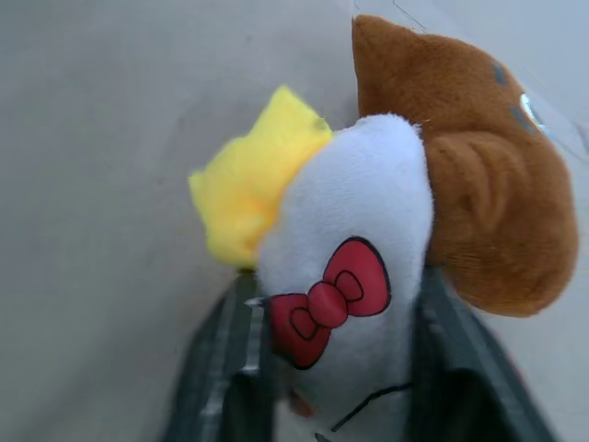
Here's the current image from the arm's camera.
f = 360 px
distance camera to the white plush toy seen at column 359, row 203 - 73 millimetres
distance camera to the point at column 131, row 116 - 116 millimetres
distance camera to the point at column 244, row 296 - 75 millimetres
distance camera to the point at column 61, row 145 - 104 millimetres
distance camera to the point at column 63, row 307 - 89 millimetres
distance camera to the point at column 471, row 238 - 86 millimetres
